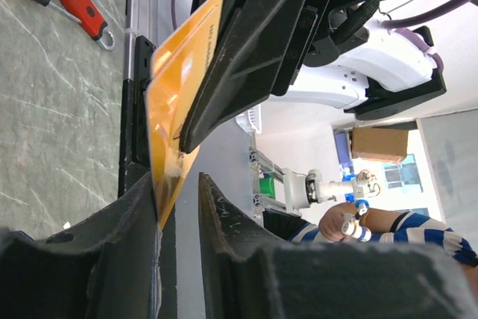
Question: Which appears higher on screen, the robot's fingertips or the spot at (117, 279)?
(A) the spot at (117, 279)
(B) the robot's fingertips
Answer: (B)

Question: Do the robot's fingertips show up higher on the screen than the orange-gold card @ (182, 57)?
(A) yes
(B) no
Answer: (B)

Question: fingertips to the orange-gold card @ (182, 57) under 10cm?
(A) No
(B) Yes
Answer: (B)

